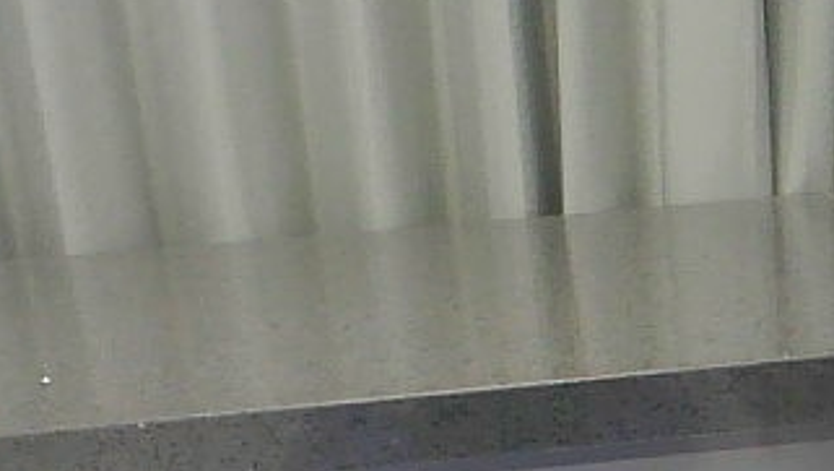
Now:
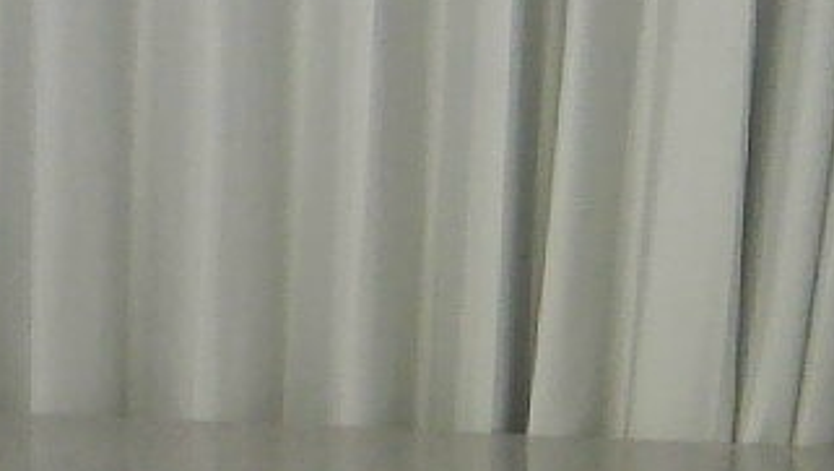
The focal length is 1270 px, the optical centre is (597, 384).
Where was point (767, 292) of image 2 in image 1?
[794, 32]
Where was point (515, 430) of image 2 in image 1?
[551, 212]
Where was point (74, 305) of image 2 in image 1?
[88, 140]
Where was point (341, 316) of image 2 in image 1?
[357, 116]
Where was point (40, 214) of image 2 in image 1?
[37, 49]
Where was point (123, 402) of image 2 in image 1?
[156, 234]
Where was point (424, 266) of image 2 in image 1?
[434, 54]
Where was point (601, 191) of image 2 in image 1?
out of view
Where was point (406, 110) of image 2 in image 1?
out of view
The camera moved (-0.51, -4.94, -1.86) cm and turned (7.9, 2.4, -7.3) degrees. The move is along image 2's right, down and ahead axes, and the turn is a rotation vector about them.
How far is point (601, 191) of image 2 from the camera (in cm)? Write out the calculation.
Match in image 1: out of view, so can't triangulate
Estimated depth ~ 127.1 cm
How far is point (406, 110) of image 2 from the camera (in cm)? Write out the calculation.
Match in image 1: out of view, so can't triangulate
Estimated depth ~ 124.9 cm
